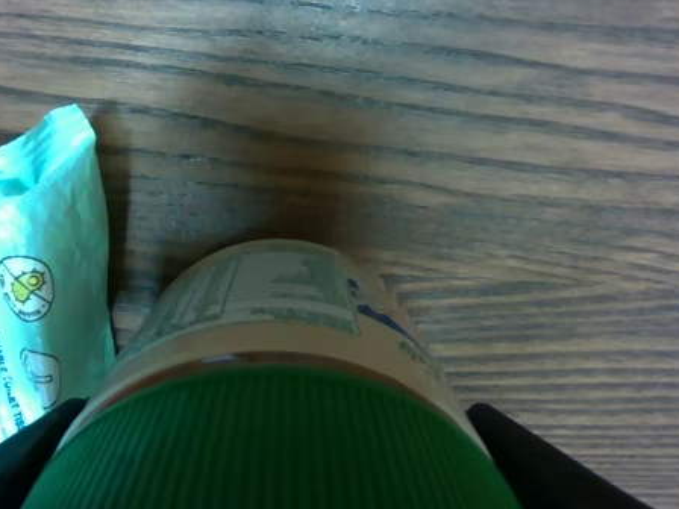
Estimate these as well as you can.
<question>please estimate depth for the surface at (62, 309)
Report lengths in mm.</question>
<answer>92</answer>
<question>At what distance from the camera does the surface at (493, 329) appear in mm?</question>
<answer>128</answer>
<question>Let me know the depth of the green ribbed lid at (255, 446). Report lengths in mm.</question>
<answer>55</answer>
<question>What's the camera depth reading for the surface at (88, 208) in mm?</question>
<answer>94</answer>
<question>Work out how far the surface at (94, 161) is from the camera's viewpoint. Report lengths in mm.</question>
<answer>93</answer>
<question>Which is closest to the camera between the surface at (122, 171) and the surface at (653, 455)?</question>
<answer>surface at (122, 171)</answer>
